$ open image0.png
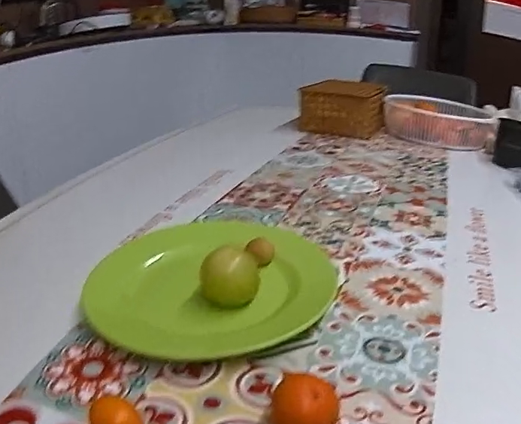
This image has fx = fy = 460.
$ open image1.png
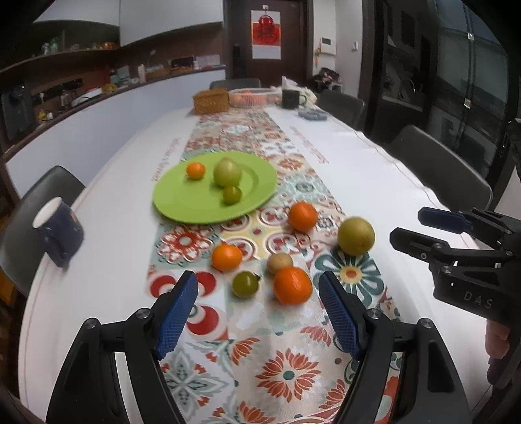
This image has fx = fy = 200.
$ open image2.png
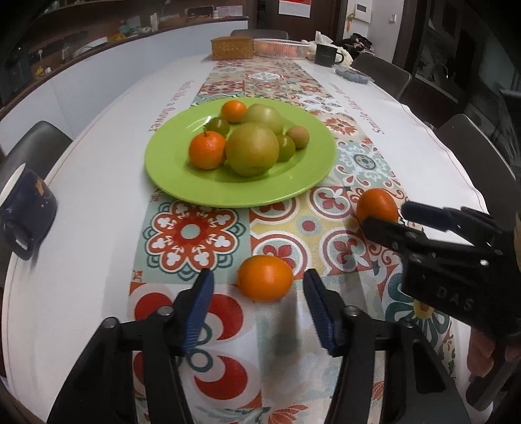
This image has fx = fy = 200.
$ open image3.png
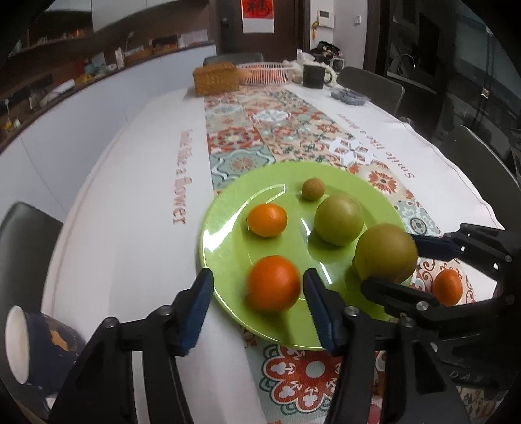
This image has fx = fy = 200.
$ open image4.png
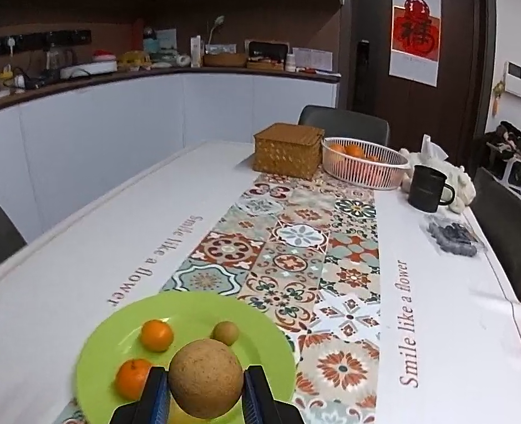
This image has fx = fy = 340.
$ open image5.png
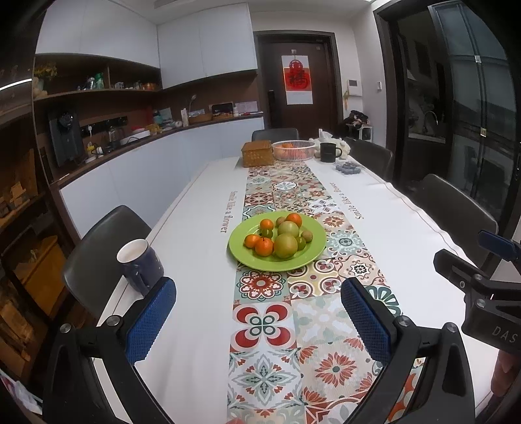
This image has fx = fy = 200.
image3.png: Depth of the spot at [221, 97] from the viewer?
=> 55.3 centimeters
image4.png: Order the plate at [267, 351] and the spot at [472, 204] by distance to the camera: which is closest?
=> the plate at [267, 351]
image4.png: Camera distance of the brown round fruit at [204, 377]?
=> 9.6 centimeters
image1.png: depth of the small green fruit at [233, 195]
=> 28.9 centimeters
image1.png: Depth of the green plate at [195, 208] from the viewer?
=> 30.0 centimeters
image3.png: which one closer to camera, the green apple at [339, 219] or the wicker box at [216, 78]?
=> the green apple
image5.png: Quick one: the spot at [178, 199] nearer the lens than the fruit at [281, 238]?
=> no
